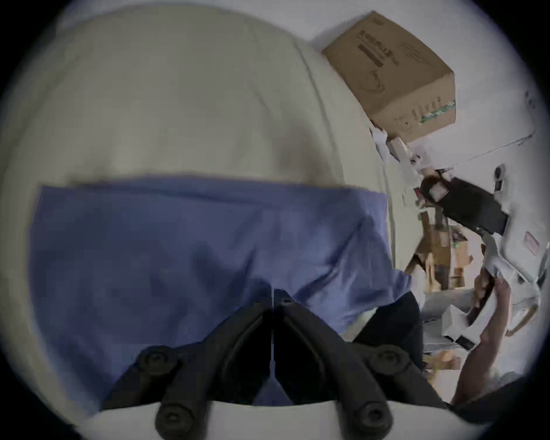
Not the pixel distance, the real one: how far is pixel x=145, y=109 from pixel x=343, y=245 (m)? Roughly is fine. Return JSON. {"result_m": 0.26}
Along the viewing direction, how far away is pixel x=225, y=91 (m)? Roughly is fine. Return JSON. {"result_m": 0.15}
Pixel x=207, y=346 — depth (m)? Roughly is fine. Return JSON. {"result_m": 0.05}
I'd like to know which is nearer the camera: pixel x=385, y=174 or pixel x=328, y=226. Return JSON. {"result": "pixel x=328, y=226"}
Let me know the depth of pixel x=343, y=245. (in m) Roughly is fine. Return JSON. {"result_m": 0.19}
